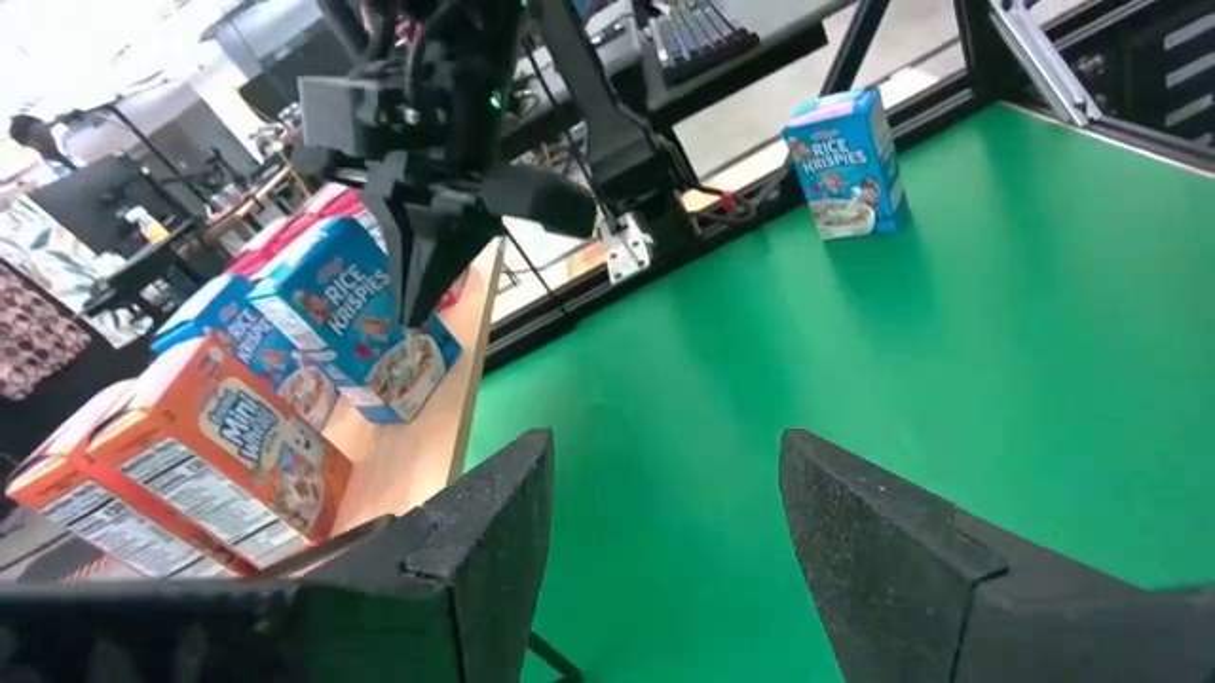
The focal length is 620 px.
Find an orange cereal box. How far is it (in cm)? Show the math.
Location: (204, 443)
Opposite edges: (132, 385), (310, 541)
Size in pixels = √((310 − 132)² + (541 − 385)²) = 237 px
True size ≈ 12.2 cm
Depth = focal length × true size / size in pixels = 620 × 12.2 / 237 = 31.9 cm
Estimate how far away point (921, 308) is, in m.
0.47
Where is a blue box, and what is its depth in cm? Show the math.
Location: (323, 295)
Opposite edges: (291, 247), (428, 395)
Size in pixels = √((428 − 291)² + (395 − 247)²) = 202 px
True size ≈ 12.6 cm
Depth = focal length × true size / size in pixels = 620 × 12.6 / 202 = 38.7 cm
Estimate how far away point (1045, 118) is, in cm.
56.0
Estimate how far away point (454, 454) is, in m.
0.36
